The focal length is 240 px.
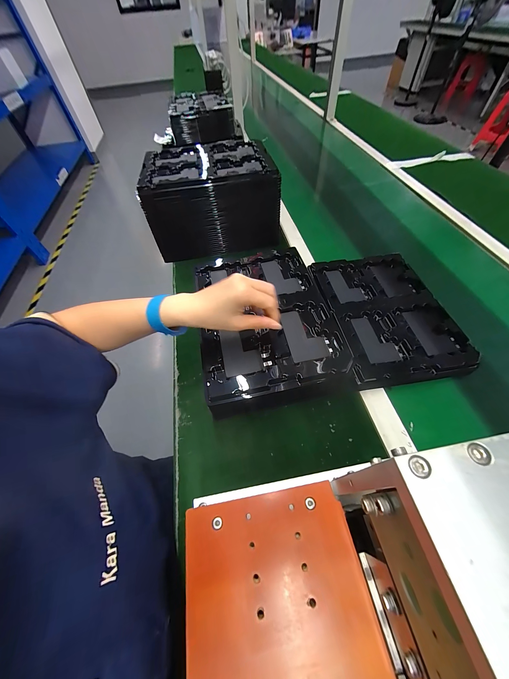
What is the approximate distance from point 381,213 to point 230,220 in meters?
0.463

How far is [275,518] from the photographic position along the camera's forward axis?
0.703ft

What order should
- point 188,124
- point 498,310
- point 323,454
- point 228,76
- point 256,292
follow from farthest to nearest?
1. point 228,76
2. point 188,124
3. point 498,310
4. point 323,454
5. point 256,292

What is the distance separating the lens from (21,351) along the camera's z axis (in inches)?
8.88

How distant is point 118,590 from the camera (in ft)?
0.534

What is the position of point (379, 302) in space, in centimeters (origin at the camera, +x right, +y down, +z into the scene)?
(24.1, -7.1, 46.2)

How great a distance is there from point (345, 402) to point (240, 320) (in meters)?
0.212

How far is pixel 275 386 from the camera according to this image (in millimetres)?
329

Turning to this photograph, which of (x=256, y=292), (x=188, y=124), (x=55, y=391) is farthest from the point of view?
(x=188, y=124)

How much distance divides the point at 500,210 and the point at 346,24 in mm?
1054

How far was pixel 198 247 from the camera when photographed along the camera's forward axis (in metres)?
0.586

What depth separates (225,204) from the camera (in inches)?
20.68

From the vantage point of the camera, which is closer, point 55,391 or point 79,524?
point 79,524

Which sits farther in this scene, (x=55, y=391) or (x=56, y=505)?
(x=55, y=391)

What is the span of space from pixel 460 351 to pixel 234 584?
0.444 m

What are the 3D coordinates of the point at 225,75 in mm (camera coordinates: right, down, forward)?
(-129, -1172, 1064)

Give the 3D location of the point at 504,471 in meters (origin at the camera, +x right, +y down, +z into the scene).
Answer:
(0.113, 0.060, 0.108)

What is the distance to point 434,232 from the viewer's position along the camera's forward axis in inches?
24.19

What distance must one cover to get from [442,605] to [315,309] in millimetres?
344

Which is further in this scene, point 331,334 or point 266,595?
point 331,334

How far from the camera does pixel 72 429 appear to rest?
21.9 centimetres

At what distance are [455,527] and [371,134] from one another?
159.4 centimetres

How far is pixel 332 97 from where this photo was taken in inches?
43.75
